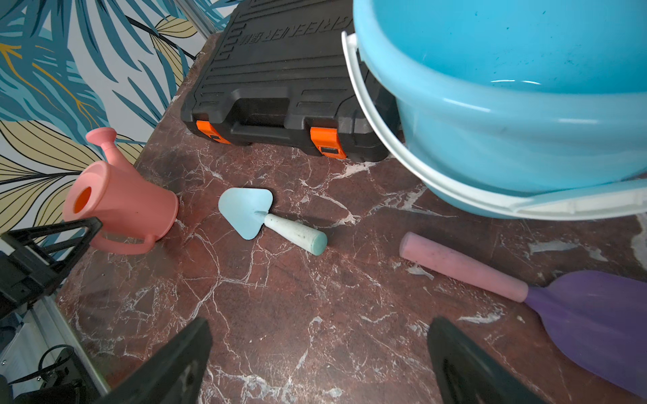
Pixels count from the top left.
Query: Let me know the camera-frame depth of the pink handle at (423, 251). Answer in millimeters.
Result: Approximately 214 mm
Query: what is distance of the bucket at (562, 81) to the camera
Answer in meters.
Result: Approximately 0.224 m
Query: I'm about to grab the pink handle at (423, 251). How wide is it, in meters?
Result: Approximately 0.021 m
